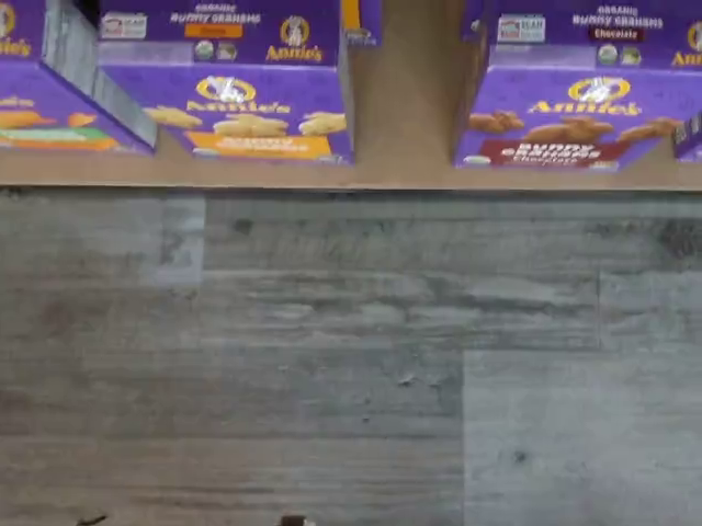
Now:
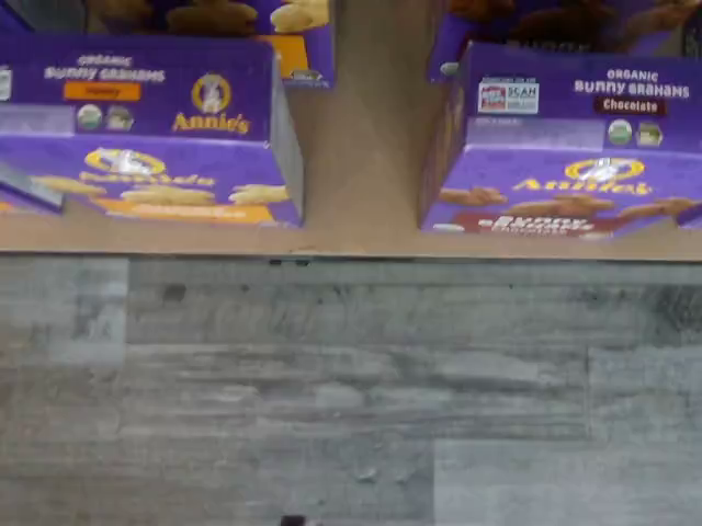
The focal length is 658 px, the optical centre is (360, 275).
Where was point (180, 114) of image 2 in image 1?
[271, 47]
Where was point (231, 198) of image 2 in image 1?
[300, 128]
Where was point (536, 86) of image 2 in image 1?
[543, 19]
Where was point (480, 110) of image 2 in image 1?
[500, 39]
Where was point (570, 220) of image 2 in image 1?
[579, 147]
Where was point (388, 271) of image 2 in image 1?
[425, 207]
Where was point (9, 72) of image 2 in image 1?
[145, 18]
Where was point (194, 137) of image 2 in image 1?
[282, 64]
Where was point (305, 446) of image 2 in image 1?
[354, 355]
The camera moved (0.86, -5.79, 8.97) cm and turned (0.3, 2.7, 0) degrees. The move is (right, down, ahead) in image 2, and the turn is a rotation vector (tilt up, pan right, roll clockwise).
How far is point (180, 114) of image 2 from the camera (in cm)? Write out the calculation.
In image 1: (271, 47)
Lens distortion: small
With the camera's turn undone = (271, 47) rotated by (-0.3, -2.7, 0) degrees = (239, 49)
Shift in y = 49 − 114 = -65 px
Pixels from centre = 49 − 275 = -226 px
Depth = (focal length × move down − pixels from centre × move ahead) ÷ shift = (658 × (-5.79) − (-226) × 8.97) ÷ (-65) = (-3809.82 − (-2027.22)) ÷ (-65) = -1782.6 ÷ (-65) = 27.4 cm
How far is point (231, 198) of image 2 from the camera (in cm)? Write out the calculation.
In image 1: (300, 128)
Lens distortion: small
With the camera's turn undone = (300, 128) rotated by (-0.3, -2.7, 0) degrees = (269, 131)
Shift in y = 131 − 198 = -67 px
Pixels from centre = 131 − 275 = -144 px
Depth = (focal length × move down − pixels from centre × move ahead) ÷ shift = (658 × (-5.79) − (-144) × 8.97) ÷ (-67) = (-3809.82 − (-1291.68)) ÷ (-67) = -2518.14 ÷ (-67) = 37.6 cm
